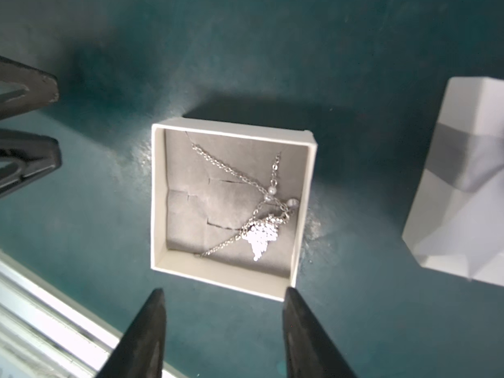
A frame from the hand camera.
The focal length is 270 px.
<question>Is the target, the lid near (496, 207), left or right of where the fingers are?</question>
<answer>Right, I think.</answer>
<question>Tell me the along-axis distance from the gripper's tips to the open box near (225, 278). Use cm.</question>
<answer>Estimated 4.4 centimeters.</answer>
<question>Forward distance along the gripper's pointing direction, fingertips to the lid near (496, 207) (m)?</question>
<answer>Close to 0.021 meters.</answer>
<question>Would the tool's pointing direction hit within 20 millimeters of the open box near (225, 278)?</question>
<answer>no</answer>
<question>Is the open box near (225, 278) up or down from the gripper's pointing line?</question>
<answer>The gripper should go down.</answer>
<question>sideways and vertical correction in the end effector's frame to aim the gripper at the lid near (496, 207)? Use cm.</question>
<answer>Shift 10.4 centimeters right and 2.4 centimeters up.</answer>
